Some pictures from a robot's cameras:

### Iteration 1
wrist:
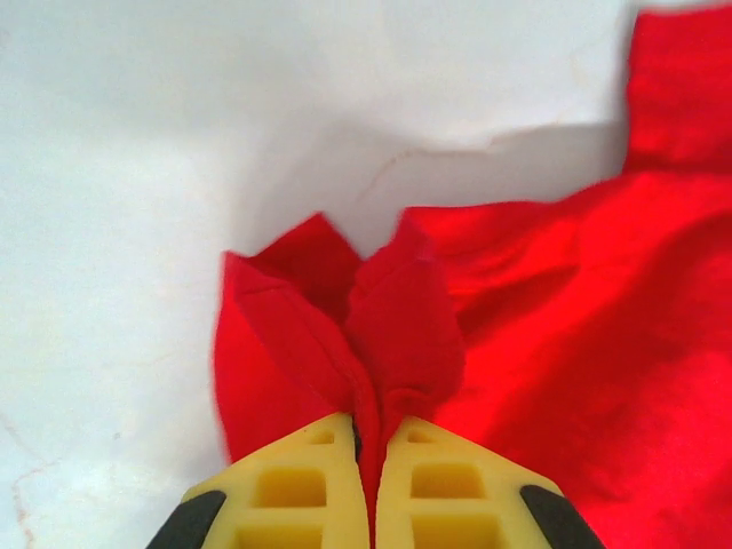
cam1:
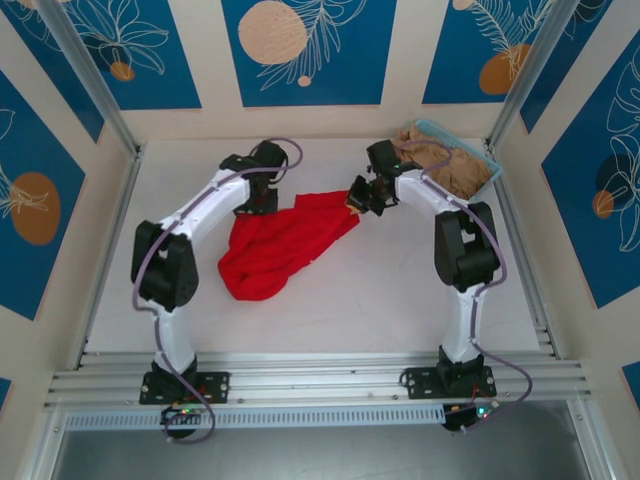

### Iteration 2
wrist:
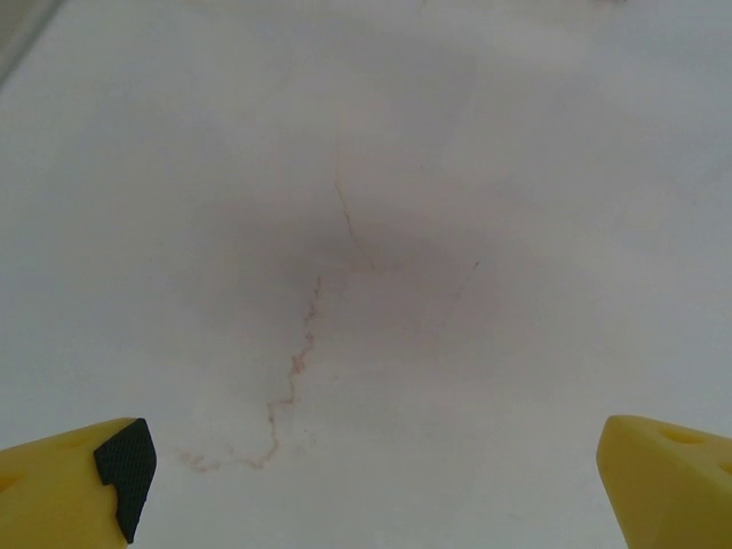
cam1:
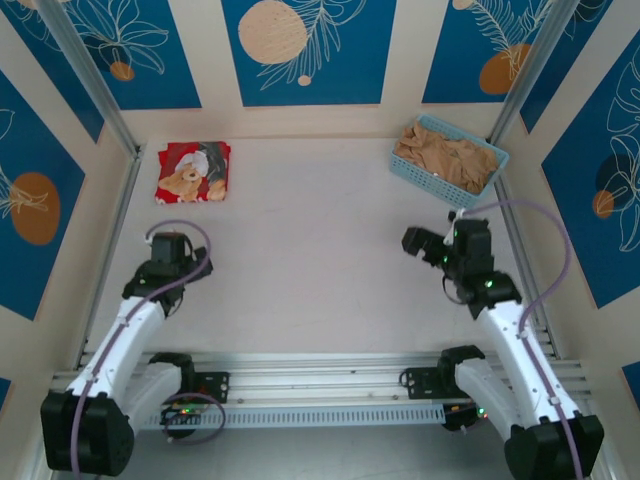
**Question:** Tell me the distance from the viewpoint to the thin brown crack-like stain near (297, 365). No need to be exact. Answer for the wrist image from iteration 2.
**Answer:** 196 mm

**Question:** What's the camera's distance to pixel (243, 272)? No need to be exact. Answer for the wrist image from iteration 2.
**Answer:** 206 mm

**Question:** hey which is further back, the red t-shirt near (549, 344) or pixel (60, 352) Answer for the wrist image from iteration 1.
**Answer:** Pixel (60, 352)

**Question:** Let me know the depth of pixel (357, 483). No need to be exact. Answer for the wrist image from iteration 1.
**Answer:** 65 mm

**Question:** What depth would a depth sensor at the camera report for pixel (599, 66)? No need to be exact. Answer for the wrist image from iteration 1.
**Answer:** 184 mm

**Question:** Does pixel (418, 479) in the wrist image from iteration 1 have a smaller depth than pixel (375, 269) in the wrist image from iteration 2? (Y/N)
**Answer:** Y

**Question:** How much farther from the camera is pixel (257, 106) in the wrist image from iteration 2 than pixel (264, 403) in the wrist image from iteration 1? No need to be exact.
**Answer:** 38 mm

